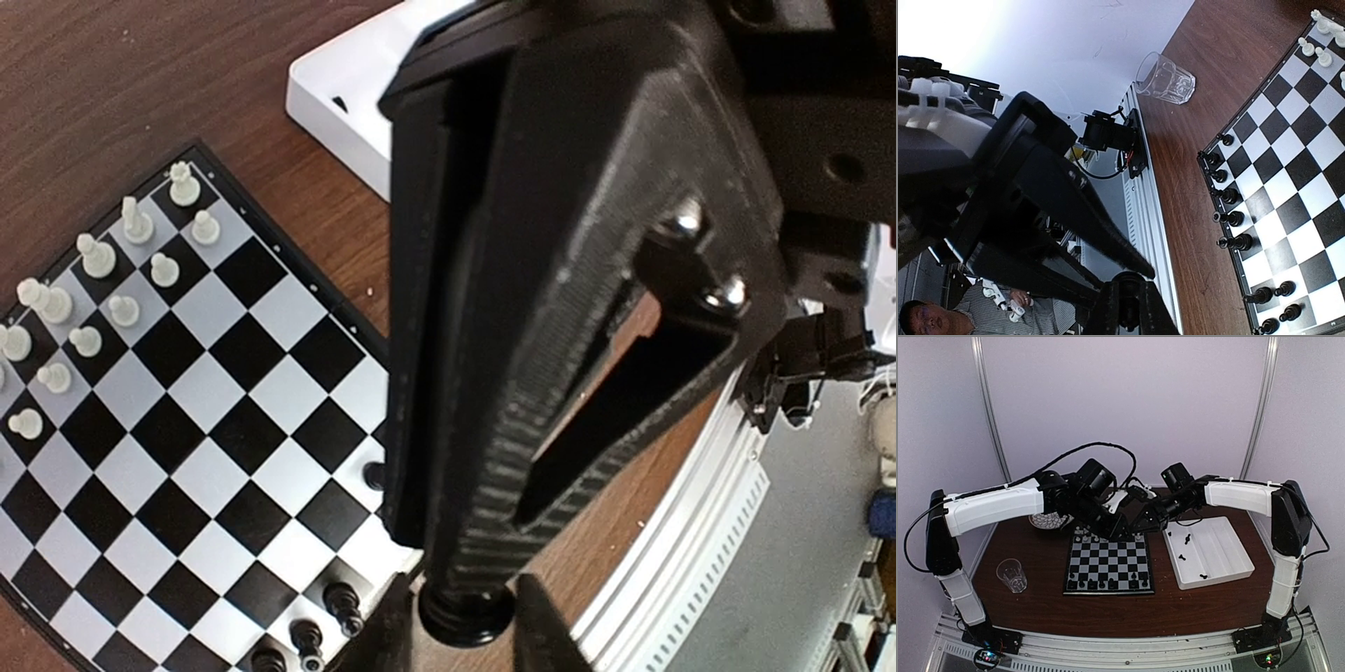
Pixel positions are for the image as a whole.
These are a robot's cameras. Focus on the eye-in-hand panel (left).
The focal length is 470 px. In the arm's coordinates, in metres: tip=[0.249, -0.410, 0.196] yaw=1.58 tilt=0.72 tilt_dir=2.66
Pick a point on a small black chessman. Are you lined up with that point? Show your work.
Small black chessman: pixel (469, 609)
Going straight down, the gripper lands at: (465, 593)
Gap right in the image ≈ -0.005 m
Gap up in the image ≈ 0.001 m
Image right, in the arm's axes = (cos(yaw), sin(yaw)) = (cos(1.58), sin(1.58)) = (-0.009, 1.000)
Image up, in the arm's axes = (-sin(yaw), cos(yaw)) = (-1.000, -0.009)
Move = gap right * image right + gap up * image up = -0.005 * (-0.009, 1.000) + 0.001 * (-1.000, -0.009) = (-0.001, -0.005) m
New position = tip + move = (0.249, -0.410) + (-0.001, -0.005) = (0.248, -0.415) m
Distance to move = sqrt((-0.001)^2 + (-0.005)^2) = 0.005 m
Lined up (within 0.02 m)? 0.005 < 0.02, so yes
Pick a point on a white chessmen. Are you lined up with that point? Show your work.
White chessmen: pixel (123, 309)
Going straight down, the gripper lands at: (465, 593)
Gap right in the image ≈ -0.130 m
Gap up in the image ≈ 0.095 m
Image right, in the arm's axes = (cos(yaw), sin(yaw)) = (cos(1.58), sin(1.58)) = (-0.009, 1.000)
Image up, in the arm's axes = (-sin(yaw), cos(yaw)) = (-1.000, -0.009)
Move = gap right * image right + gap up * image up = -0.130 * (-0.009, 1.000) + 0.095 * (-1.000, -0.009) = (-0.094, -0.131) m
New position = tip + move = (0.249, -0.410) + (-0.094, -0.131) = (0.155, -0.541) m
Distance to move = sqrt((-0.094)^2 + (-0.131)^2) = 0.161 m
Lined up (within 0.02 m)? 0.161 >= 0.02, so no
